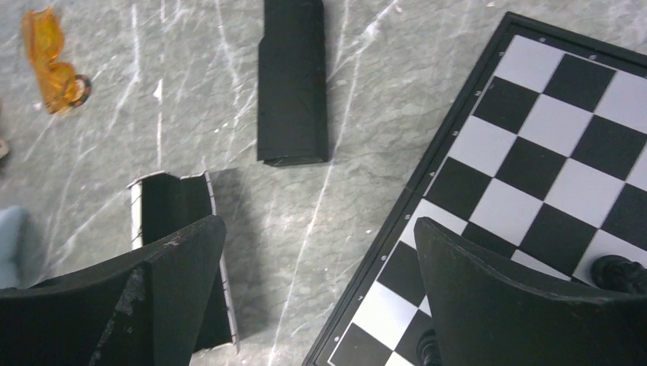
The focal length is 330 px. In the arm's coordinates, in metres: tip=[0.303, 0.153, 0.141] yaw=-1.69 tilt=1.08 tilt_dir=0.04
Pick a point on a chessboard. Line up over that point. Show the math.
Chessboard: pixel (529, 181)
Spot straight below the gripper: (368, 232)
Gap right in the image ≈ 0.118 m
Gap up in the image ≈ 0.034 m
Image right, in the arm's axes = (cos(yaw), sin(yaw)) = (cos(-1.69), sin(-1.69)) = (-0.119, -0.993)
Image up, in the arm's axes = (-sin(yaw), cos(yaw)) = (0.993, -0.119)
Move = gap right × image right + gap up × image up = 0.118 × (-0.119, -0.993) + 0.034 × (0.993, -0.119) = (0.020, -0.121) m
Target = tip + move = (0.303, 0.153) + (0.020, -0.121) = (0.323, 0.032) m
Length of the move = √(0.020² + (-0.121)²) = 0.123 m
Lined up already (within 0.02 m)? 0.123 ≥ 0.02, so no
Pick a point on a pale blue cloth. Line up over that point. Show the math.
Pale blue cloth: pixel (14, 213)
Spot straight below the gripper: (368, 232)
Gap right in the image ≈ -0.404 m
Gap up in the image ≈ 0.023 m
Image right, in the arm's axes = (cos(yaw), sin(yaw)) = (cos(-1.69), sin(-1.69)) = (-0.119, -0.993)
Image up, in the arm's axes = (-sin(yaw), cos(yaw)) = (0.993, -0.119)
Move = gap right × image right + gap up × image up = -0.404 × (-0.119, -0.993) + 0.023 × (0.993, -0.119) = (0.071, 0.398) m
Target = tip + move = (0.303, 0.153) + (0.071, 0.398) = (0.374, 0.551) m
Length of the move = √(0.071² + 0.398²) = 0.404 m
Lined up already (within 0.02 m)? 0.404 ≥ 0.02, so no
